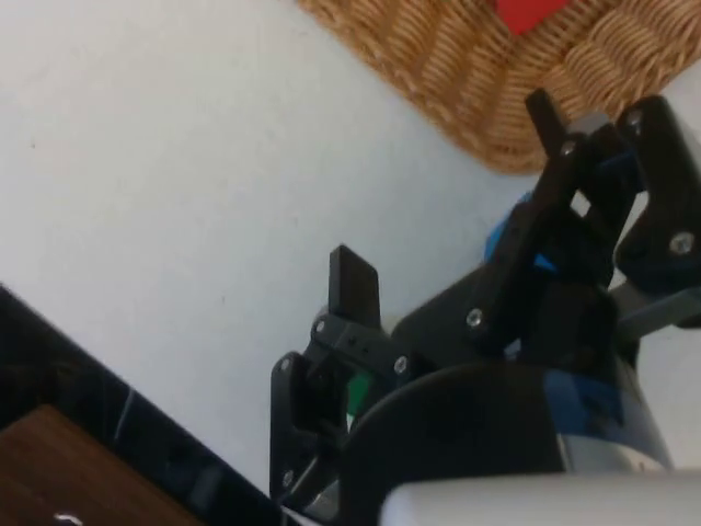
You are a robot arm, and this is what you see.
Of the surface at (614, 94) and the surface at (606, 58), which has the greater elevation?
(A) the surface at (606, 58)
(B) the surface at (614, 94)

(B)

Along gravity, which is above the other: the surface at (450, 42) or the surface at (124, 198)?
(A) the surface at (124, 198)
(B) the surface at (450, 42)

(B)

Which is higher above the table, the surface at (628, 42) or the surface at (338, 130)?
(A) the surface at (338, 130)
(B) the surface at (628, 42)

(B)

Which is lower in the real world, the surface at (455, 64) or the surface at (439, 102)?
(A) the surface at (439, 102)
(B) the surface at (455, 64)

(B)

